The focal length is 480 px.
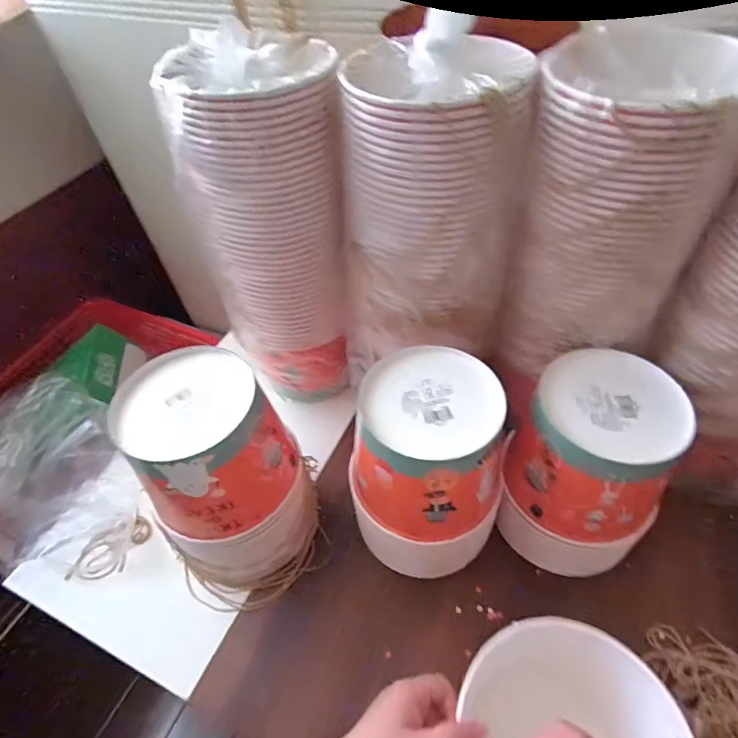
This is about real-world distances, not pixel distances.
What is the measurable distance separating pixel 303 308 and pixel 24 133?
0.71m

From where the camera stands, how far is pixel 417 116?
359 millimetres

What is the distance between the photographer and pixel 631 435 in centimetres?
41.9

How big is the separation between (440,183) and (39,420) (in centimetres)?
68.1

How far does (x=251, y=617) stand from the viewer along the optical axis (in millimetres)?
530

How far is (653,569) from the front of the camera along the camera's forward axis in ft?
1.77

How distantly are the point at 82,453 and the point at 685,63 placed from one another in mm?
793

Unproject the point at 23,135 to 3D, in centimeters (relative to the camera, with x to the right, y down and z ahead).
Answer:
(-63.3, -42.8, 87.4)

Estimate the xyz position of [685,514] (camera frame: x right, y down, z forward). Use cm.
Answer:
(35.9, 16.5, 54.1)

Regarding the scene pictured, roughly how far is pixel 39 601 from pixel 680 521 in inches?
29.50

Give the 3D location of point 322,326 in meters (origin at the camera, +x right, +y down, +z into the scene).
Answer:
(-0.060, -0.055, 0.616)

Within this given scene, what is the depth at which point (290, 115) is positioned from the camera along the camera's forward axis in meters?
0.43

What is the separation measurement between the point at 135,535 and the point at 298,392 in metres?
0.28

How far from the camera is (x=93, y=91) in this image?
0.92 metres

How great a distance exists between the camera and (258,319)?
0.61m

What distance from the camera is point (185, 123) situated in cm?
42.8

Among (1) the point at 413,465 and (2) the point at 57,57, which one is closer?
(1) the point at 413,465

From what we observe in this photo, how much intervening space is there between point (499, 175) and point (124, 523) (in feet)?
1.85

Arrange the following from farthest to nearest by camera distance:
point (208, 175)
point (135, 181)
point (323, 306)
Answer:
point (135, 181), point (323, 306), point (208, 175)

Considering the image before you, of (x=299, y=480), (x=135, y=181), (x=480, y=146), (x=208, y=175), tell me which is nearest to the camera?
(x=480, y=146)

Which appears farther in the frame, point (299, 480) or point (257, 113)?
point (299, 480)

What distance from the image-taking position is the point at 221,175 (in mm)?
465
